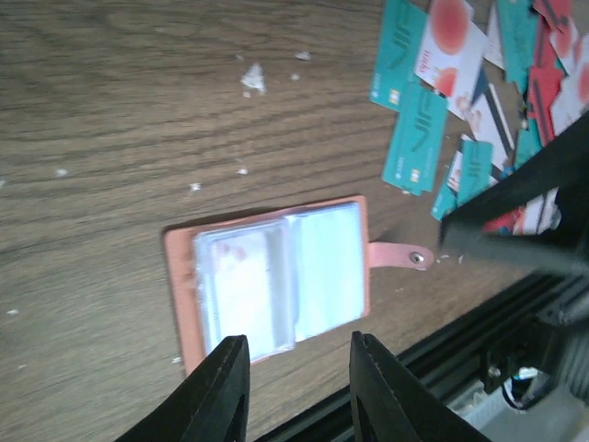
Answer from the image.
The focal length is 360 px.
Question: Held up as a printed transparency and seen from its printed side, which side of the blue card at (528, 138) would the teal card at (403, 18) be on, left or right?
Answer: left

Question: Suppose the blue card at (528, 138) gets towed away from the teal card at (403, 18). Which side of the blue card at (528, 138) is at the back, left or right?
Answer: left

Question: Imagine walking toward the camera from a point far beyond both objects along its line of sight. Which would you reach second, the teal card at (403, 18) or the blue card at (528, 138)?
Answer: the teal card

